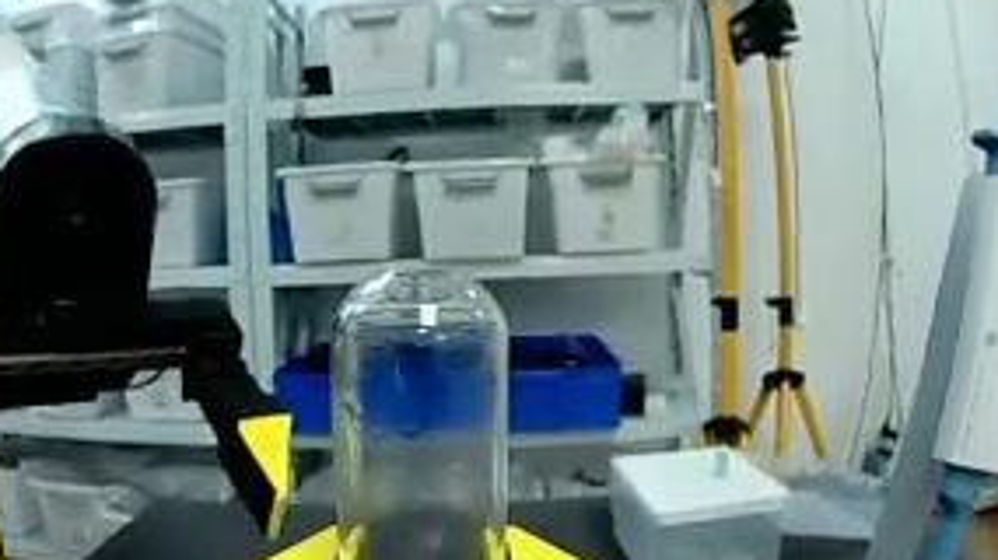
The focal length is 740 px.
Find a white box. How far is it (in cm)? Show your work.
Location: (470, 201)
Opposite edges: (417, 212), (525, 206)
Size in the image = √((525 - 417)² + (212 - 206)²) = 108 px
Physical size ≈ 25.3 cm
Distance from the camera = focal length · physical size / size in the image = 740 · 25.3 / 108 = 173.4 cm
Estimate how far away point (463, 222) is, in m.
1.72
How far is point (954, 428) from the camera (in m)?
0.20
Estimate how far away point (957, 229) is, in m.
0.25
